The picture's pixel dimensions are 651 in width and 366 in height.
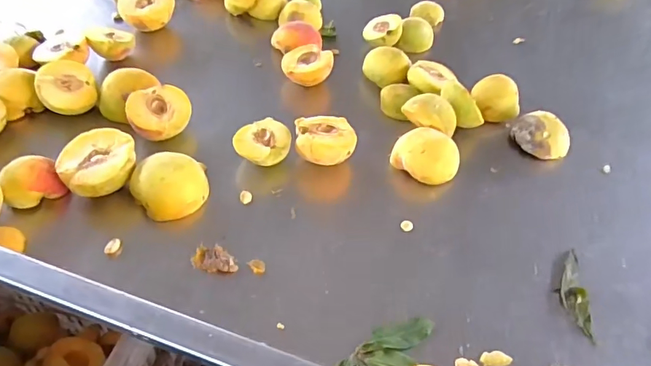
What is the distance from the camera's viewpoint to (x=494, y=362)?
1.155 ft

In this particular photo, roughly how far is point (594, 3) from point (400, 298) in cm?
77.0

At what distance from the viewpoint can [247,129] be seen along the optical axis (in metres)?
0.49

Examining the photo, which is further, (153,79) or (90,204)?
(153,79)

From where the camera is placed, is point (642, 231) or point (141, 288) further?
point (642, 231)

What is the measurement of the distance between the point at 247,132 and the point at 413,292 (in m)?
0.23

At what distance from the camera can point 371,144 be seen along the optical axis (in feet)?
1.72

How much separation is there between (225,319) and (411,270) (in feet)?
0.54

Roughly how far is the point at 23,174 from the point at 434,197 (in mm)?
387

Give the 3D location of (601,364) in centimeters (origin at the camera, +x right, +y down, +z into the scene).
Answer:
(21.3, 14.0, 35.8)

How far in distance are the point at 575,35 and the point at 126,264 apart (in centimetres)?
75.0

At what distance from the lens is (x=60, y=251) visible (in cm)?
40.0

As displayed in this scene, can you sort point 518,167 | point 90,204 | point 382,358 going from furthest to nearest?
point 518,167, point 90,204, point 382,358

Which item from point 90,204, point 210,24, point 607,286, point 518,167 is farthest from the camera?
point 210,24

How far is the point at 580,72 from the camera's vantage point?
0.67m

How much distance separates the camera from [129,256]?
0.41 meters

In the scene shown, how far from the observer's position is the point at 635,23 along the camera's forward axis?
0.80 meters

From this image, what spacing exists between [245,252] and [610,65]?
61.6 cm

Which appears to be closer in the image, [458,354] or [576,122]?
[458,354]

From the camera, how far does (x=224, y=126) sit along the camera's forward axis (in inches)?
20.94

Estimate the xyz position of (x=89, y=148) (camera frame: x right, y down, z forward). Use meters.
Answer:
(-0.221, -0.032, 0.434)

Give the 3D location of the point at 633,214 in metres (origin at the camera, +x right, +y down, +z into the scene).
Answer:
(0.313, 0.032, 0.471)

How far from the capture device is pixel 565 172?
51.8cm
